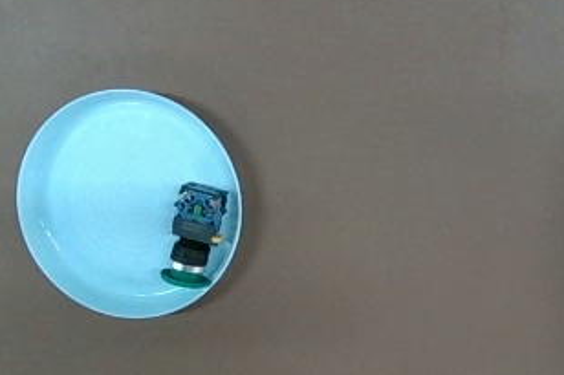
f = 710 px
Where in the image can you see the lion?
This photo doesn't show any lion.
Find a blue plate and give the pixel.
column 81, row 216
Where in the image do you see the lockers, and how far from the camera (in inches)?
I can't find the lockers in this picture.
